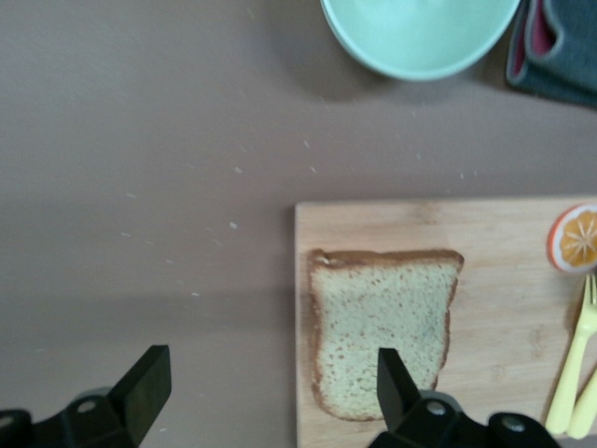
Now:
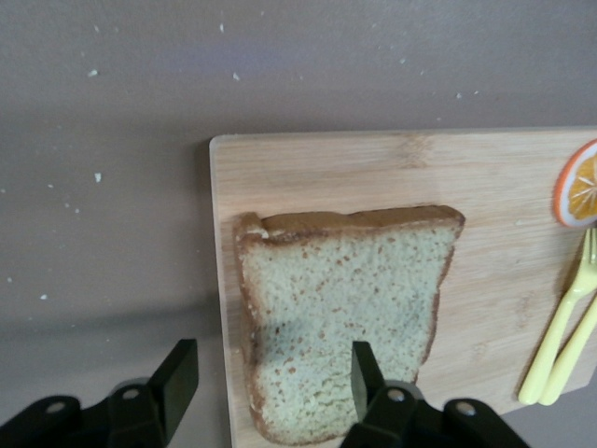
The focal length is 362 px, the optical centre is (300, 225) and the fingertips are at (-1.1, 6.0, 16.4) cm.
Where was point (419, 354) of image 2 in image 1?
[437, 360]
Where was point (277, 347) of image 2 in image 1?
[331, 338]
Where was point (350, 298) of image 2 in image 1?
[381, 308]
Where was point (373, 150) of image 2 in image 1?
[398, 212]
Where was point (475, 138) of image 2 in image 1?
[473, 204]
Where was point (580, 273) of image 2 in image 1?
[585, 312]
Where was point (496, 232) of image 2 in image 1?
[500, 273]
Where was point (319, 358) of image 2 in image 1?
[360, 351]
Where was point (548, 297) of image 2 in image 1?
[559, 331]
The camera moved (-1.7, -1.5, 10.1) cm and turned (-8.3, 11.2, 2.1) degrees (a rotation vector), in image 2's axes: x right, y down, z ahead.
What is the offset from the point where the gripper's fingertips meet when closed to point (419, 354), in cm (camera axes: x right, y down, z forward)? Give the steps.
Match in image 1: (437, 360)
Lens distortion: small
With the camera's turn undone = (437, 360) rotated by (8.3, -11.2, -2.1) degrees = (360, 294)
Disparity in y = 294 - 354 = -60 px
Pixels from centre = 294 - 225 = 69 px
Depth = (focal length * move down - pixels from centre * move ahead) / disparity = (362 * (-1.5) - 69 * 10.1) / (-60) = (-543 - 696.9) / (-60) = -1239.9 / (-60) = 20.7 cm
Right of the camera = (x - centre x) * depth / focal length = (419 - 300) * 20.7 / 362 = 6.8 cm
Down from the camera = (y - centre y) * depth / focal length = (354 - 225) * 20.7 / 362 = 7.4 cm
Offset = (right, down, depth) - fingertips = (6.8, 7.4, 20.7) - (-1.1, 6.0, 16.4) = (7.9, 1.4, 4.3) cm
Would closing now pinch that exact spot? no
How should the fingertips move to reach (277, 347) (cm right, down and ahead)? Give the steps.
Match in image 1: (331, 338)
Lens distortion: small
With the camera's turn undone = (331, 338) rotated by (8.3, -11.2, -2.1) degrees = (263, 283)
Disparity in y = 283 - 347 = -64 px
Pixels from centre = 283 - 225 = 58 px
Depth = (focal length * move down - pixels from centre * move ahead) / disparity = (362 * (-1.5) - 58 * 10.1) / (-64) = (-543 - 585.8) / (-64) = -1128.8 / (-64) = 17.6 cm
Right of the camera = (x - centre x) * depth / focal length = (277 - 300) * 17.6 / 362 = -1.1 cm
Down from the camera = (y - centre y) * depth / focal length = (347 - 225) * 17.6 / 362 = 5.9 cm
Offset = (right, down, depth) - fingertips = (-1.1, 5.9, 17.6) - (-1.1, 6.0, 16.4) = (0.0, -0.1, 1.2) cm
Would closing now pinch that exact spot? maybe
